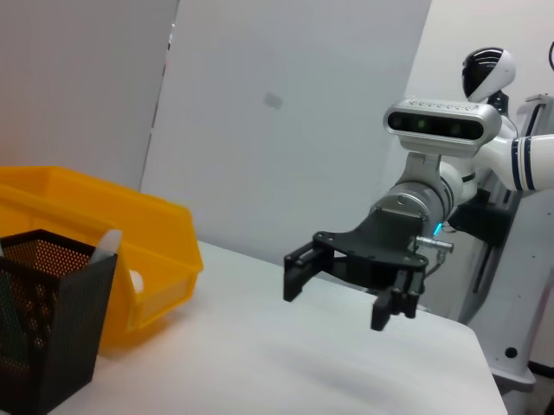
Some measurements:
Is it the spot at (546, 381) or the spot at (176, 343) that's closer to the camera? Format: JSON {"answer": "spot at (176, 343)"}
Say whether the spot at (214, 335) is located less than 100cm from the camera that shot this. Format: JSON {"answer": true}
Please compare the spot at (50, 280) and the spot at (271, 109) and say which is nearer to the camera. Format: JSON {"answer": "spot at (50, 280)"}
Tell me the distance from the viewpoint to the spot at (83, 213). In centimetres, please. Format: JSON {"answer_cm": 46.2}
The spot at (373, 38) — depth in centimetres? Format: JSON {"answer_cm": 83.9}
